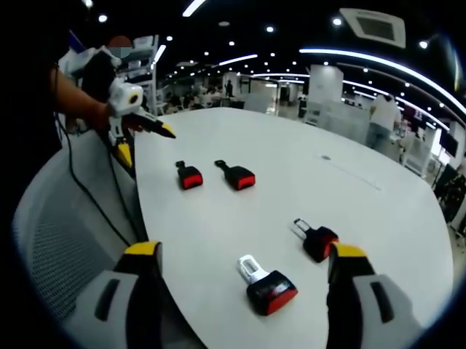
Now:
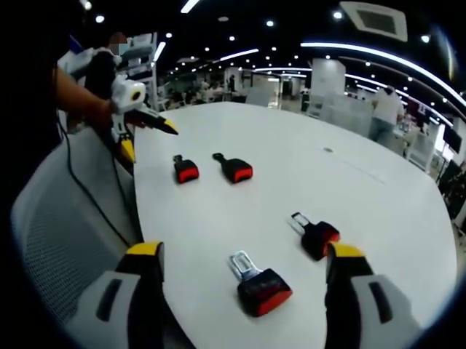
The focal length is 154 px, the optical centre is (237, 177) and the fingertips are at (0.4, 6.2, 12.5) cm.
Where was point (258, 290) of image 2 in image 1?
[267, 291]
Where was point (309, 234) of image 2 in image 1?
[310, 238]
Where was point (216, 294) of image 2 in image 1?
[225, 295]
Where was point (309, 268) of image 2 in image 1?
[311, 270]
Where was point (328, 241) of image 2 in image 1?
[330, 242]
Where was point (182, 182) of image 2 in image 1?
[186, 188]
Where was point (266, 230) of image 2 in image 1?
[269, 235]
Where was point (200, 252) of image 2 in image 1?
[207, 257]
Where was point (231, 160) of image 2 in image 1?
[233, 167]
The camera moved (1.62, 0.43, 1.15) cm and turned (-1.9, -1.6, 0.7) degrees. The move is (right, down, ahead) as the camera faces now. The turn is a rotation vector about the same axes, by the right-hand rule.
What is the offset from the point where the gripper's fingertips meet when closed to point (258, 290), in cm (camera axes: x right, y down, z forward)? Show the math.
In image 1: (267, 291)
Lens distortion: too large to triangulate
Estimated depth: about 12.7 cm
Right of the camera: about 2.2 cm
Down from the camera: about 11.7 cm
Offset = (right, down, depth) - fingertips = (2.2, 11.7, 12.7) - (0.4, 6.2, 12.5) = (1.8, 5.5, 0.2) cm
Between the fingers? no
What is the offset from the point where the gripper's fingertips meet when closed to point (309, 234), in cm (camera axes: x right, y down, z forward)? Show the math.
In image 1: (310, 238)
Lens distortion: too large to triangulate
Estimated depth: about 19.1 cm
Right of the camera: about 10.1 cm
Down from the camera: about 8.0 cm
Offset = (right, down, depth) - fingertips = (10.1, 8.0, 19.1) - (0.4, 6.2, 12.5) = (9.7, 1.8, 6.6) cm
Between the fingers? no
